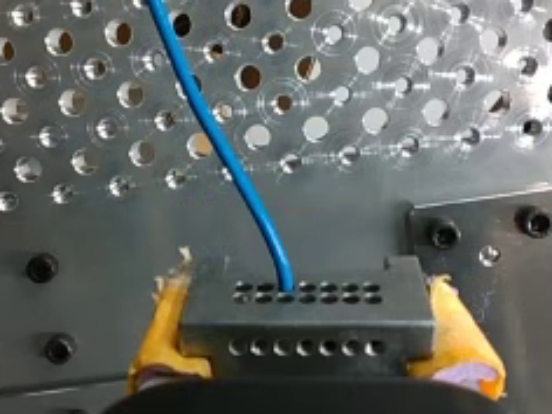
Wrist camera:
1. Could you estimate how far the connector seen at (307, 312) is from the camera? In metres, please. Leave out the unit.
0.111
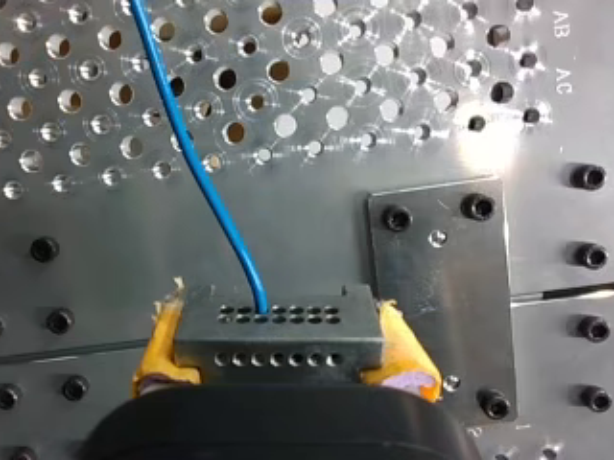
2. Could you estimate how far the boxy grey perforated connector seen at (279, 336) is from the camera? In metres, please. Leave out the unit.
0.109
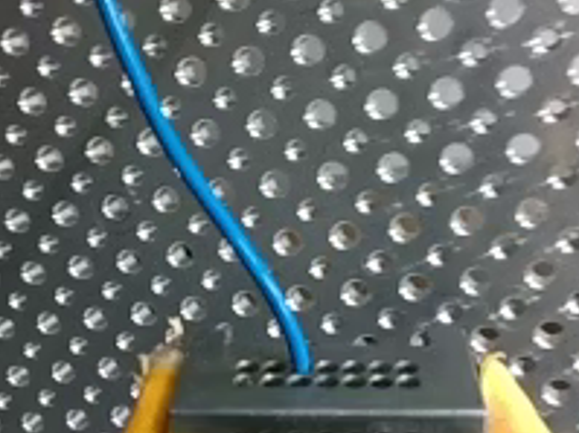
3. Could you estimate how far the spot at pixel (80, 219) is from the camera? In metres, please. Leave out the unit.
0.313
